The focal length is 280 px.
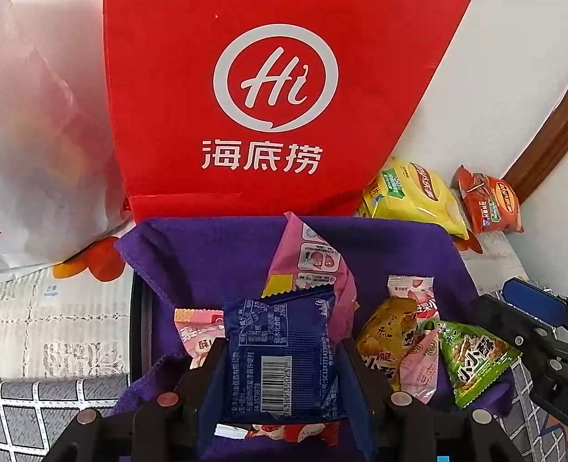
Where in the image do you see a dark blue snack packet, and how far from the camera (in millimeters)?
(284, 359), 102 millimeters

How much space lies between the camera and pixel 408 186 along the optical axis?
12.90 inches

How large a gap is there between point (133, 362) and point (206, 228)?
0.123 m

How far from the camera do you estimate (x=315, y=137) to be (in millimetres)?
213

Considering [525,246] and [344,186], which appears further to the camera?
[525,246]

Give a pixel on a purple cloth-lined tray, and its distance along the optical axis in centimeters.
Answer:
[206,249], 23.5 centimeters

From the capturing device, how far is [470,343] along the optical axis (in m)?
0.183

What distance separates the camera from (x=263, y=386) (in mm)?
97

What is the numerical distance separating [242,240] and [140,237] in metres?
0.088

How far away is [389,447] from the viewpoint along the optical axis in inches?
2.08

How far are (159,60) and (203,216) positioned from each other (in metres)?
0.143

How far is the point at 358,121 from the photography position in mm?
206

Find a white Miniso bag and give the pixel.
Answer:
(4, 152)

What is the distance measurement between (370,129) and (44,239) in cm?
28.2

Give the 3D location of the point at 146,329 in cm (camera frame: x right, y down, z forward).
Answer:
(-10.0, 6.8, 17.7)

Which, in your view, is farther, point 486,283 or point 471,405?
point 486,283

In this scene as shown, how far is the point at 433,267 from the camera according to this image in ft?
0.950

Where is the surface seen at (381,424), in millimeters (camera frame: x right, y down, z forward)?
(27, 51, 60)

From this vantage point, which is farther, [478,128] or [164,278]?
[478,128]

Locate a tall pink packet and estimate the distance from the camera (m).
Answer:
[312,267], 0.188 m

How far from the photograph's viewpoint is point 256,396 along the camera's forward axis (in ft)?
0.311
